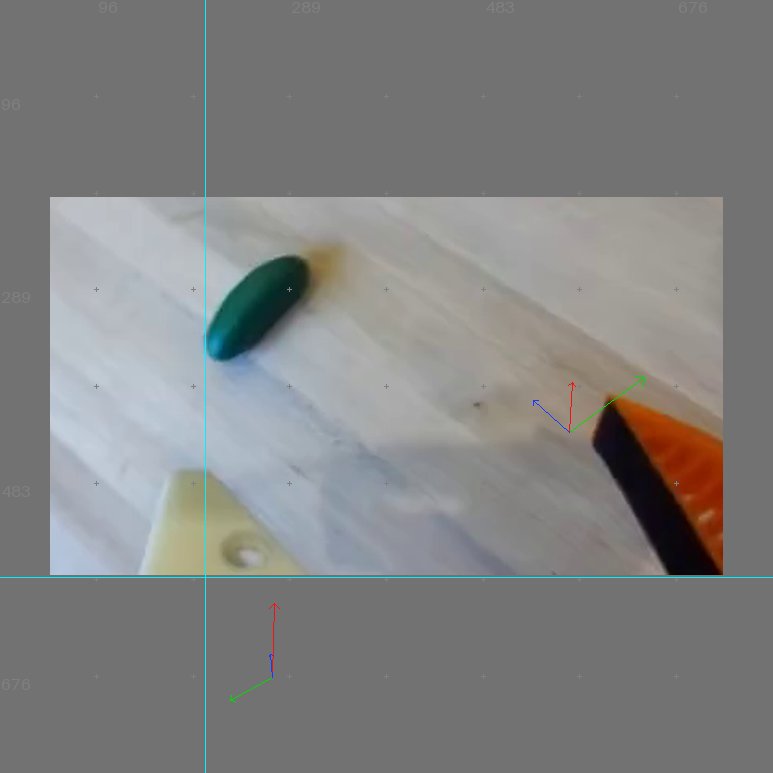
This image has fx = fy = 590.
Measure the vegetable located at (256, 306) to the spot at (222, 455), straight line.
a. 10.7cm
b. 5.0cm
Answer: a. 10.7cm
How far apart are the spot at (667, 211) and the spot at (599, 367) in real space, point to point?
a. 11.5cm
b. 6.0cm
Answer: a. 11.5cm
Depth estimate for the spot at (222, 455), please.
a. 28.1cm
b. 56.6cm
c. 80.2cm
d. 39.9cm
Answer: d. 39.9cm
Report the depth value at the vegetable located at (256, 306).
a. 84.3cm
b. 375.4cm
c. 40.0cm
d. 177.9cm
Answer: c. 40.0cm
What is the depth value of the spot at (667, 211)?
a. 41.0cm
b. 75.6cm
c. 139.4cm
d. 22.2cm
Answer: a. 41.0cm
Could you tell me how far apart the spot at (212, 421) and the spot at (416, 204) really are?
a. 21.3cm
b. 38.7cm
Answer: a. 21.3cm
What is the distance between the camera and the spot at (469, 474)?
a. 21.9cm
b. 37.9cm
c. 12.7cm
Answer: b. 37.9cm
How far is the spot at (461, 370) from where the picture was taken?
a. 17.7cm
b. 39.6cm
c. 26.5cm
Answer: b. 39.6cm
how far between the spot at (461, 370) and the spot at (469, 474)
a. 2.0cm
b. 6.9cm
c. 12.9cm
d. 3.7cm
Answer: b. 6.9cm
